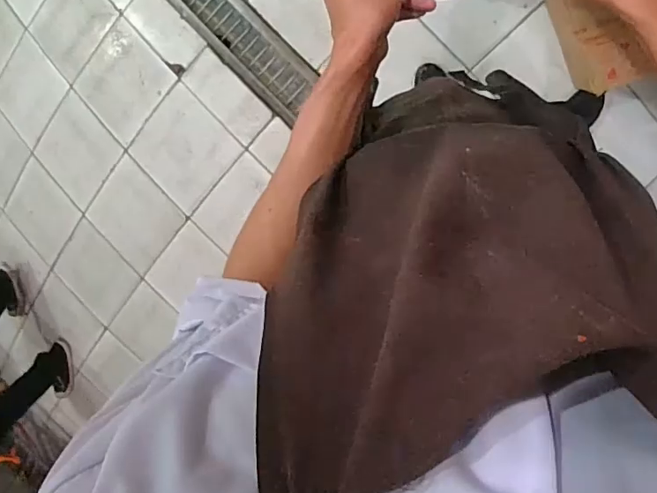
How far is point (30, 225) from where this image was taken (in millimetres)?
1846

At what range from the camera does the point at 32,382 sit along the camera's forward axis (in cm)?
210.8

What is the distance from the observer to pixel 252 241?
0.451 m

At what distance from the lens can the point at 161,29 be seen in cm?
150.3

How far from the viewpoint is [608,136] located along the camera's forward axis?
134.9 centimetres

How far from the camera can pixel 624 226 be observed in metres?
0.292

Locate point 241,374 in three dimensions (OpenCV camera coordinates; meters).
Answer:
(-0.041, 0.057, 0.239)

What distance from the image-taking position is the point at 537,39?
1.302 meters

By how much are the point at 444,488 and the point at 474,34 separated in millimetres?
1377

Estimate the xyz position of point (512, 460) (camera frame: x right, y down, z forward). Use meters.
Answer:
(0.063, 0.080, 0.181)

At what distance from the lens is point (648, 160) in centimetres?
131.0

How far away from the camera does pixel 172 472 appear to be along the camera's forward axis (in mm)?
193

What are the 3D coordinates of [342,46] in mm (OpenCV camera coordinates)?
(7, -166, 434)
